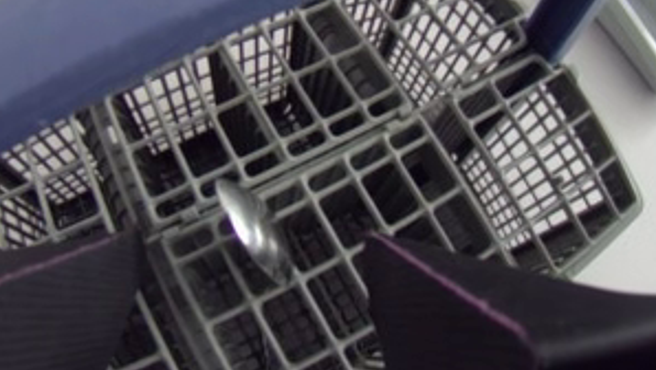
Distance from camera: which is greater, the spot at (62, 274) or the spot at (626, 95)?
The spot at (626, 95).
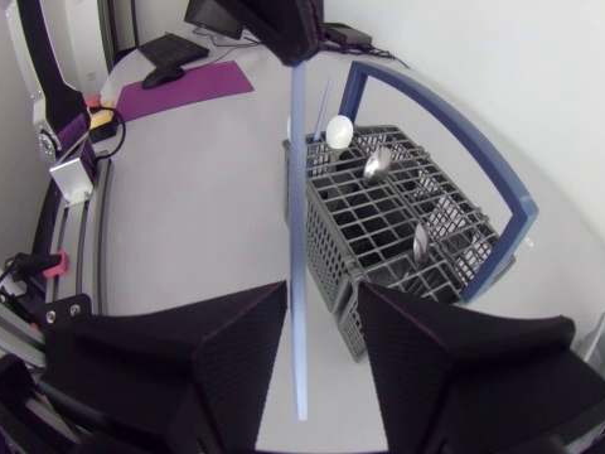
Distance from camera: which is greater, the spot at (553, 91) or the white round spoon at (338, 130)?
The spot at (553, 91).
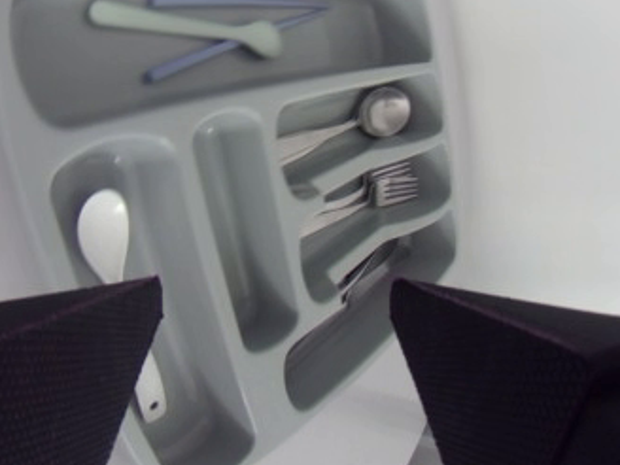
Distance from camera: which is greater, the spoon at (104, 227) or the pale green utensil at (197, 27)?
The pale green utensil.
